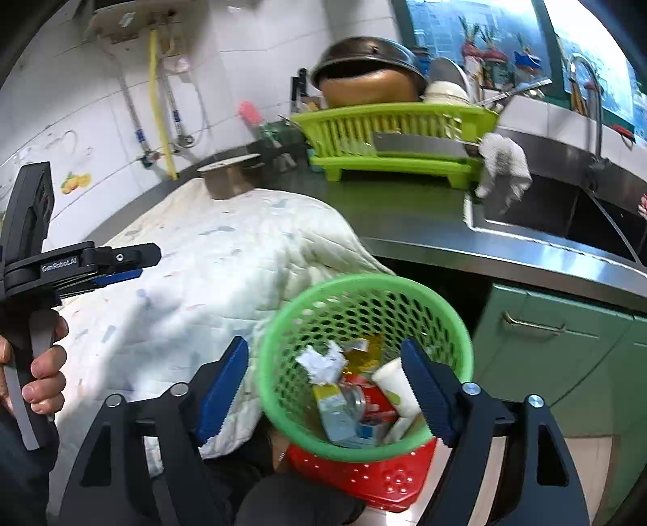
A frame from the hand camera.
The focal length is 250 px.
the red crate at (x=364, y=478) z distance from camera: 34.3 centimetres
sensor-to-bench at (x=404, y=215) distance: 39.2 centimetres
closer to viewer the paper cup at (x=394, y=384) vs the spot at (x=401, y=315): The paper cup at (x=394, y=384)
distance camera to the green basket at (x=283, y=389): 31.1 centimetres
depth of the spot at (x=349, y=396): 35.9 centimetres
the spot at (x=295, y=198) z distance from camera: 50.6 centimetres
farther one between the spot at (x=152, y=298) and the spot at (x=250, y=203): The spot at (x=250, y=203)
